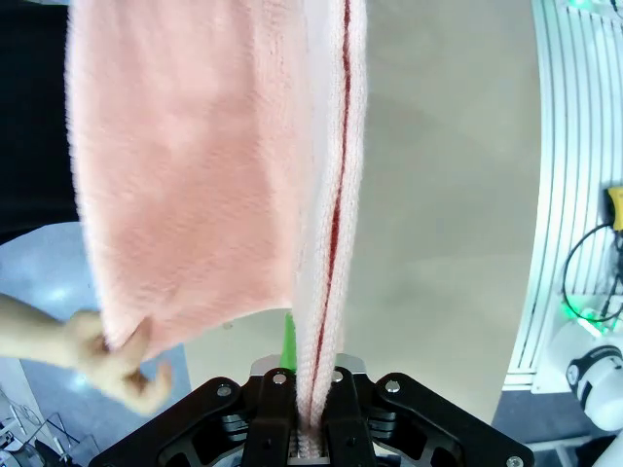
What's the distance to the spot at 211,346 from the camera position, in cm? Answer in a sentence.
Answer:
Looking through the camera, the spot at 211,346 is about 62.5 cm away.
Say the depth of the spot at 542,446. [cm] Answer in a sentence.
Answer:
The camera sees the spot at 542,446 at a depth of 145.2 cm.
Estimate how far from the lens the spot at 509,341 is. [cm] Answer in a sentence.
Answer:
Relative to the camera, the spot at 509,341 sits at a depth of 49.6 cm.
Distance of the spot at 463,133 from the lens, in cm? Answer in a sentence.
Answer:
The spot at 463,133 appears at a camera distance of 45.0 cm.
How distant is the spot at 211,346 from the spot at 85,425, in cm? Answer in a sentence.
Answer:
The actual distance between the spot at 85,425 and the spot at 211,346 is close to 269.3 cm.
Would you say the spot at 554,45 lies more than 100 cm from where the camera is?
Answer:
no
